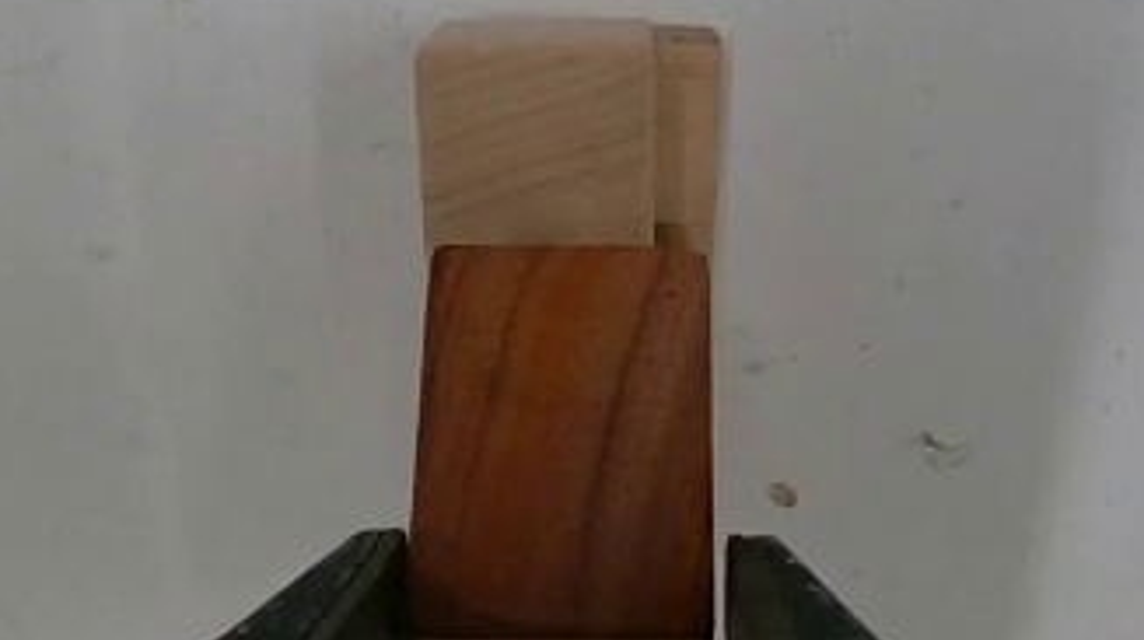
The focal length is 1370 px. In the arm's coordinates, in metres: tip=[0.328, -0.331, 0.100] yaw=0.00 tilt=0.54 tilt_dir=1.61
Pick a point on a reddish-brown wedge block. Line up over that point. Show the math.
Reddish-brown wedge block: at (558, 568)
Going straight down, the gripper lands at: (558, 563)
Error right in the image ≈ 0.001 m
Error up in the image ≈ 0.005 m
Image right, in the arm's axes = (cos(yaw), sin(yaw)) = (cos(0.00), sin(0.00)) = (1.000, 0.000)
Image up, in the arm's axes = (-sin(yaw), cos(yaw)) = (0.000, 1.000)
Move = error right * image right + error up * image up = 0.001 * (1.000, 0.000) + 0.005 * (0.000, 1.000) = (0.001, 0.005) m
Goal = tip + move = (0.328, -0.331) + (0.001, 0.005) = (0.329, -0.326) m
Length of the move = sqrt(0.001^2 + 0.005^2) = 0.005 m
Lined up already (within 0.02 m)? 0.005 < 0.02, so yes
